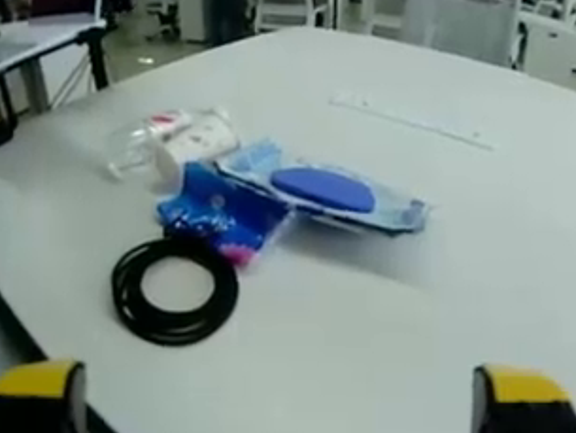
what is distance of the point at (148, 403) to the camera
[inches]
Looks like 9.3 inches.

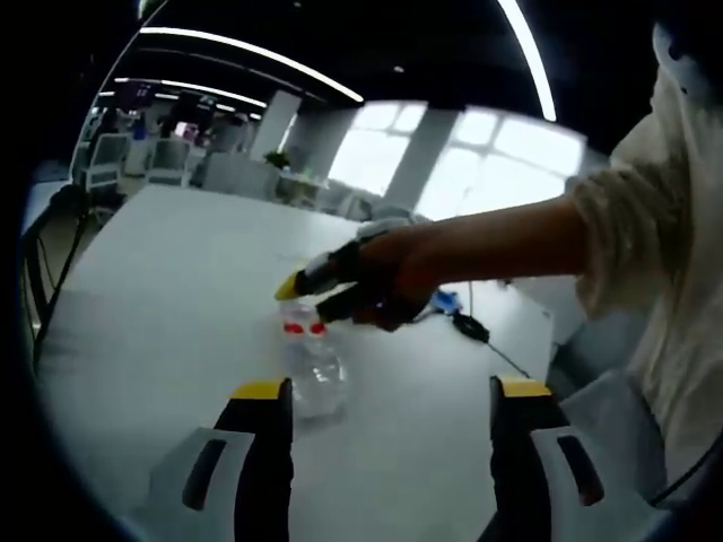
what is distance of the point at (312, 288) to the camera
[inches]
Looks like 10.3 inches.

